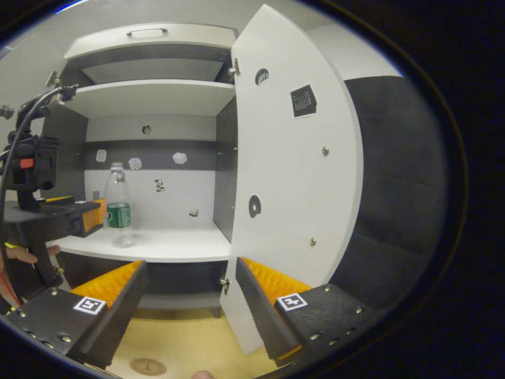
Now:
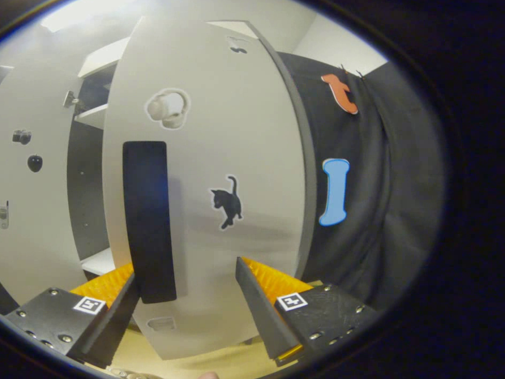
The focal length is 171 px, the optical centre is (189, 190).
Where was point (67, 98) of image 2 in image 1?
[51, 77]
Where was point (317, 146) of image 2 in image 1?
hidden
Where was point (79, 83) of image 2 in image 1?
[63, 64]
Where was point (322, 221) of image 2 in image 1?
hidden
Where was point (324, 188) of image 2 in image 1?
hidden
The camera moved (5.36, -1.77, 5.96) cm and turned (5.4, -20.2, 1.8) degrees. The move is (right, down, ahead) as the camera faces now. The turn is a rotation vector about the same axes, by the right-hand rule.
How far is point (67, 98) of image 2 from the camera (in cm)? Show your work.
Match in image 1: (51, 77)
Lens distortion: too large to triangulate
Depth ≈ 28.3 cm
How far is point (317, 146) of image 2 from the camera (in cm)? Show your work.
Match in image 1: hidden, so can't triangulate
Depth ≈ 48.2 cm
